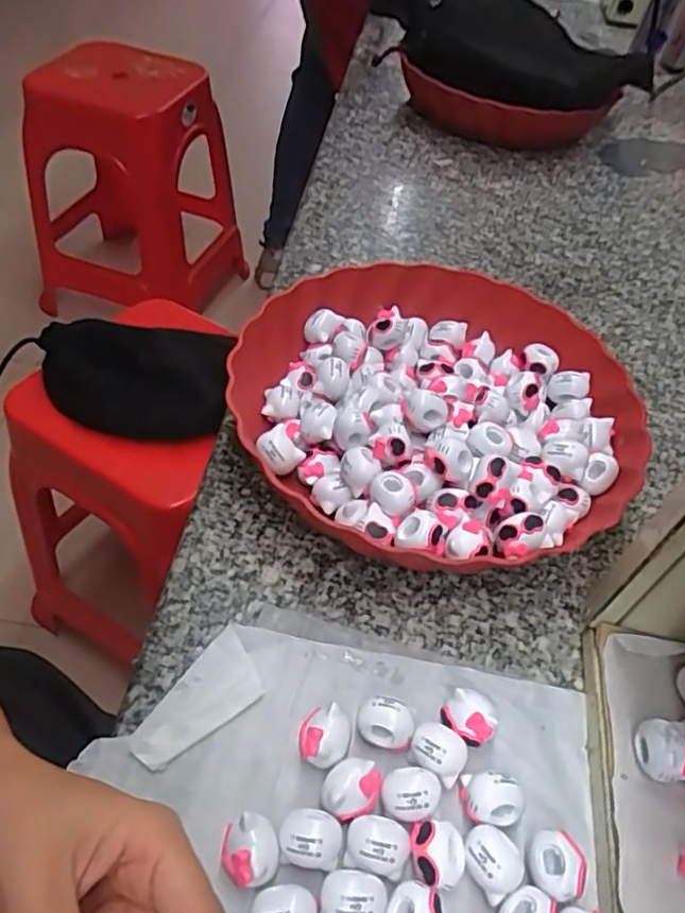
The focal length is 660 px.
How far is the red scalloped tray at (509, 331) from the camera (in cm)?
40.6
